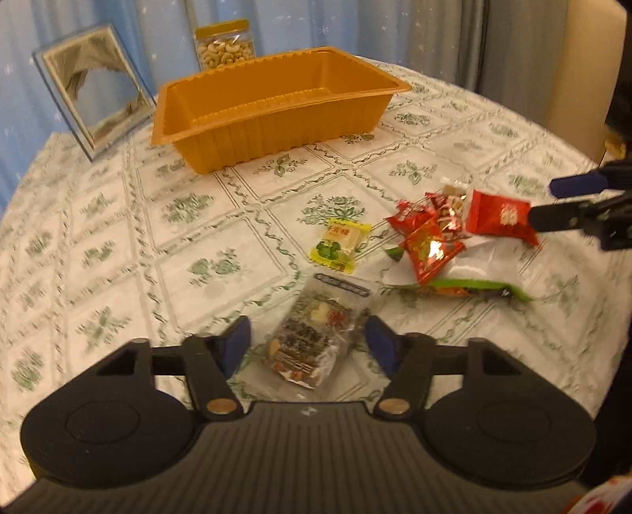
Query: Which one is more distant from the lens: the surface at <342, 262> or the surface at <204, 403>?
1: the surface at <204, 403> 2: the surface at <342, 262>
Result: 2
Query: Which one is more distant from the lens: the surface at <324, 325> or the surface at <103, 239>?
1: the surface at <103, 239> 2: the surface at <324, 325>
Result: 1
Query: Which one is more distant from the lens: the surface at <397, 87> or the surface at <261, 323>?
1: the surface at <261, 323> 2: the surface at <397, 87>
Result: 2
